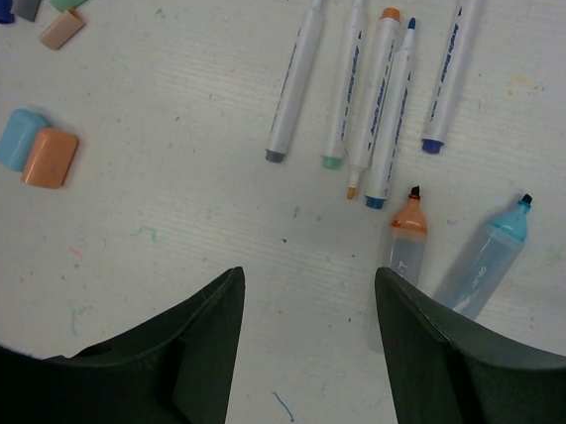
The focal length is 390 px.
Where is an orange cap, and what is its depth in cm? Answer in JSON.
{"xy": [394, 13], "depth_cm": 22.0}
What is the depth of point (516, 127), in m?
0.223
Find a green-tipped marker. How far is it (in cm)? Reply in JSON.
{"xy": [349, 61], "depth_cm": 22.5}
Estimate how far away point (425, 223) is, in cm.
22.7
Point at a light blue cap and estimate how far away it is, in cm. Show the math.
Position in the image: (12, 152)
Endpoints: (4, 164), (33, 113)
Apparent size = sqrt((33 - 4)**2 + (164 - 113)**2) = 59 px
Real size ~ 4.1 cm
Distance from the camera = focal length * real size / apparent size = 390 * 4.1 / 59 = 27.1 cm
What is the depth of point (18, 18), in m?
0.271
